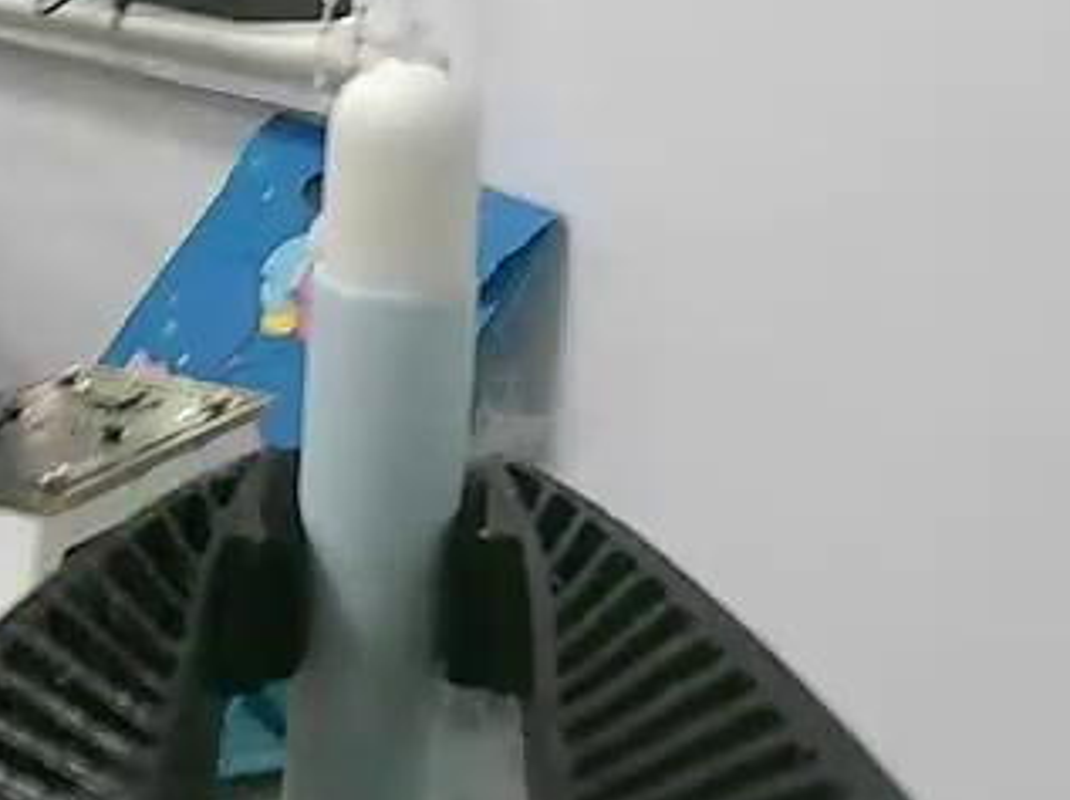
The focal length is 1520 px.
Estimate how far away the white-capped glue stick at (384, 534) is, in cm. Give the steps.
Actual size ≈ 1.1 cm
Edge pixels: (307, 528), (441, 539)
Size in the image = √((441 − 307)² + (539 − 528)²) = 134 px
Distance from the camera = focal length × actual size / size in the image = 1520 × 1.1 / 134 = 12.5 cm
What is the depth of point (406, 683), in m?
0.125
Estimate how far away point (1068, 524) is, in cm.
48.7
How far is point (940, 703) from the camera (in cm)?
52.7
